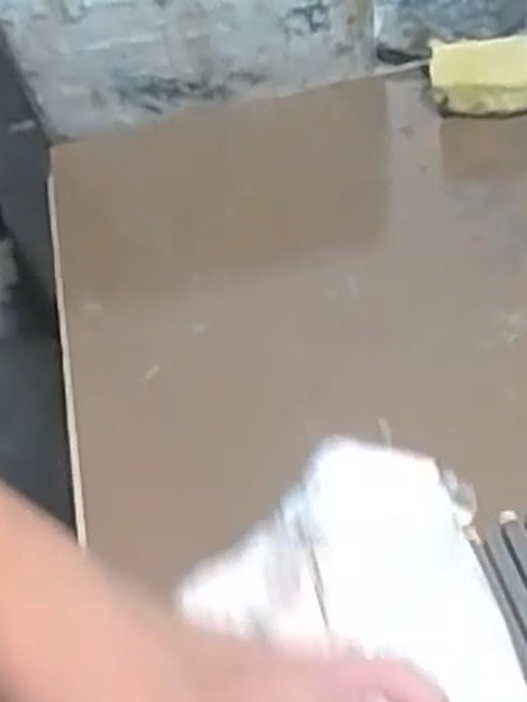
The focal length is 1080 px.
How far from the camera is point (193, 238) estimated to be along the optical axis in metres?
0.637

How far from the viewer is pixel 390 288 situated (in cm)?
59.1

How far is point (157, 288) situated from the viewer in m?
0.619

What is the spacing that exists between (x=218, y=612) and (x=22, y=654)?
0.210 ft

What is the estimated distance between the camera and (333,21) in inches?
26.47

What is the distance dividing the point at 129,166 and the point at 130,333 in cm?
13.0

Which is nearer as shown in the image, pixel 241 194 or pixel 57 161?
pixel 241 194

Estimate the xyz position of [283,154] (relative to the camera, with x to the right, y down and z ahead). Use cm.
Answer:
(1.3, -11.3, 66.1)

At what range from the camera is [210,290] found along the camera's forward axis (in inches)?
24.12

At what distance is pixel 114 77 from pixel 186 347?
19.1 cm

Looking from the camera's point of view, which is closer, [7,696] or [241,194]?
[7,696]

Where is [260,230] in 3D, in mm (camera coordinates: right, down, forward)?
(-1, -66, 629)

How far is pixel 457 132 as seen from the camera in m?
0.668

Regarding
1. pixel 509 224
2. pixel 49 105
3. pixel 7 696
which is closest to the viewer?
pixel 7 696

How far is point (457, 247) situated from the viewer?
23.71 inches

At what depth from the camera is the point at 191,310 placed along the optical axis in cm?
60.8

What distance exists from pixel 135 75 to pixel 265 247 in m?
0.146

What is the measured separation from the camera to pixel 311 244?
0.618 metres

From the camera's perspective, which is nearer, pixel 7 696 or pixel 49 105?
pixel 7 696

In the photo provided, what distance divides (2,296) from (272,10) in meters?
1.100

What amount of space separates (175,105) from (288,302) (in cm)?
18.0

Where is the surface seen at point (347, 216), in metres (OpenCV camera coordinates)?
(0.048, -0.074, 0.627)

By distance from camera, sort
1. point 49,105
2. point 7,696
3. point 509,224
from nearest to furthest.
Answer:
point 7,696 < point 509,224 < point 49,105
